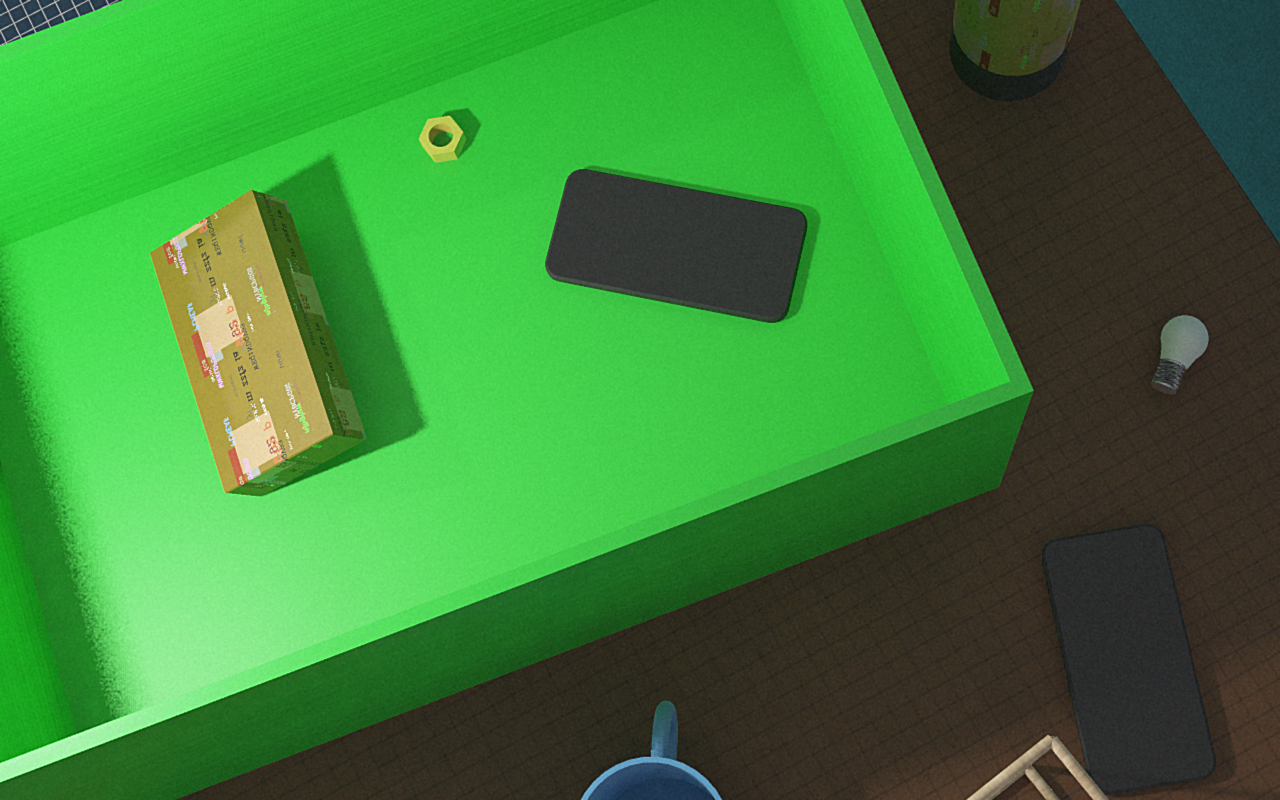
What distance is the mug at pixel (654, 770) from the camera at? Approx. 1.17 metres
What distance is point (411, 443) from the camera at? Approx. 1.29 metres
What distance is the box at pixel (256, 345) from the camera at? Approx. 1.26 metres
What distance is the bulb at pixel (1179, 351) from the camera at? Approx. 1.24 metres
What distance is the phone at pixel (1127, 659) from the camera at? Approx. 1.21 metres
